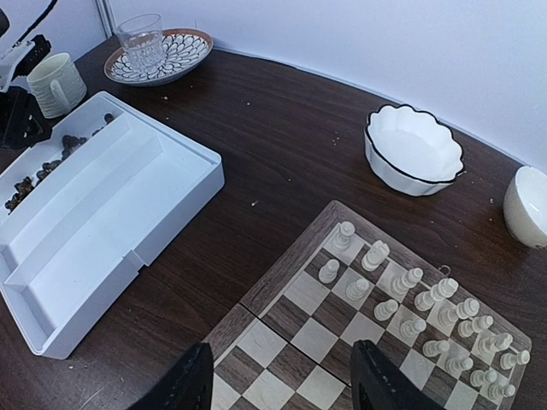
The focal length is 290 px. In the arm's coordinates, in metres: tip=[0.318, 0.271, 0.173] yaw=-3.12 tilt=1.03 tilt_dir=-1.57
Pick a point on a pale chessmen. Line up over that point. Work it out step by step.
Pale chessmen: at (379, 252)
Where the gripper would land: (278, 370)
Gap right in the image ≈ 0.085 m
Gap up in the image ≈ 0.089 m
Image right, in the arm's axes = (cos(yaw), sin(yaw)) = (cos(-3.12), sin(-3.12)) = (-1.000, -0.022)
Image up, in the arm's axes = (-sin(yaw), cos(yaw)) = (0.022, -1.000)
Move = gap right · image right + gap up · image up = 0.085 · (-1.000, -0.022) + 0.089 · (0.022, -1.000) = (-0.083, -0.091) m
Target = tip + move = (0.318, 0.271) + (-0.083, -0.091) = (0.235, 0.180) m
Length of the move = √((-0.083)² + (-0.091)²) = 0.123 m
Lined up to begin with (within 0.02 m)? 0.123 ≥ 0.02, so no
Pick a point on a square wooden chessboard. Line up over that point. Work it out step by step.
Square wooden chessboard: at (282, 345)
Where the gripper would land: (278, 370)
Gap right in the image ≈ 0.003 m
Gap up in the image ≈ 0.022 m
Image right, in the arm's axes = (cos(yaw), sin(yaw)) = (cos(-3.12), sin(-3.12)) = (-1.000, -0.022)
Image up, in the arm's axes = (-sin(yaw), cos(yaw)) = (0.022, -1.000)
Move = gap right · image right + gap up · image up = 0.003 · (-1.000, -0.022) + 0.022 · (0.022, -1.000) = (-0.003, -0.022) m
Target = tip + move = (0.318, 0.271) + (-0.003, -0.022) = (0.315, 0.249) m
Length of the move = √((-0.003)² + (-0.022)²) = 0.022 m
Lined up to begin with (within 0.02 m)? 0.022 ≥ 0.02, so no
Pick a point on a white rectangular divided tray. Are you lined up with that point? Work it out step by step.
White rectangular divided tray: at (108, 209)
Where the gripper would land: (278, 370)
Gap right in the image ≈ -0.198 m
Gap up in the image ≈ 0.161 m
Image right, in the arm's axes = (cos(yaw), sin(yaw)) = (cos(-3.12), sin(-3.12)) = (-1.000, -0.022)
Image up, in the arm's axes = (-sin(yaw), cos(yaw)) = (0.022, -1.000)
Move = gap right · image right + gap up · image up = -0.198 · (-1.000, -0.022) + 0.161 · (0.022, -1.000) = (0.202, -0.157) m
Target = tip + move = (0.318, 0.271) + (0.202, -0.157) = (0.520, 0.114) m
Length of the move = √(0.202² + (-0.157)²) = 0.256 m
Lined up (within 0.02 m)? 0.256 ≥ 0.02, so no
